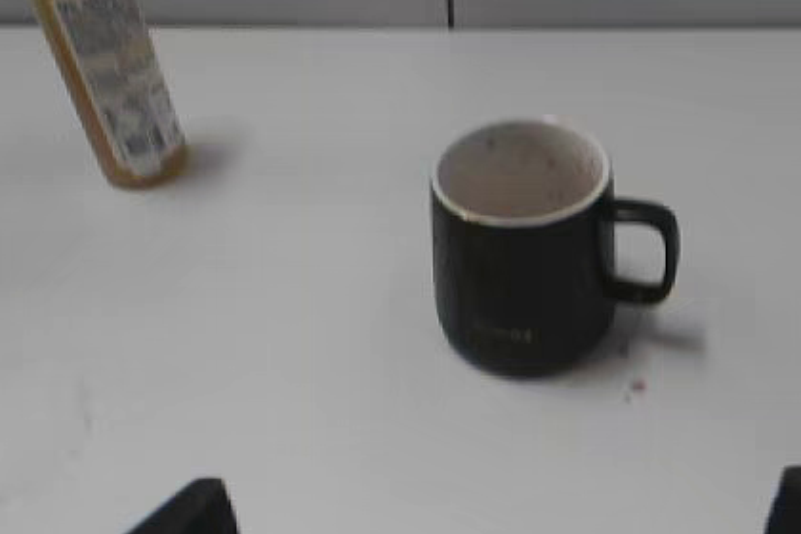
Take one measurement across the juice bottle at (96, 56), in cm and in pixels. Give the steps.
Physical size ~ 4.9 cm
Endpoints: (59, 69), (149, 40)
Apparent size = sqrt((149 - 59)**2 + (69 - 40)**2) = 95 px
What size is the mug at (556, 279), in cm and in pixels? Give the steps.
Physical size ~ 11.6 cm
Endpoints: (552, 120), (559, 368)
Apparent size = sqrt((559 - 552)**2 + (368 - 120)**2) = 248 px
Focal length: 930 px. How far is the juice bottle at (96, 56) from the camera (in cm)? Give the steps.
Depth = focal length * physical size / apparent size = 930 * 4.9 / 95 = 48.0 cm
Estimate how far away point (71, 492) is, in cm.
40.9
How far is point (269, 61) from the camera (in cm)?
64.6
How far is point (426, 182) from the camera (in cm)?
55.2
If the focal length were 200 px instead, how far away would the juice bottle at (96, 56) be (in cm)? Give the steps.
Depth = focal length * physical size / apparent size = 200 * 4.9 / 95 = 10.3 cm
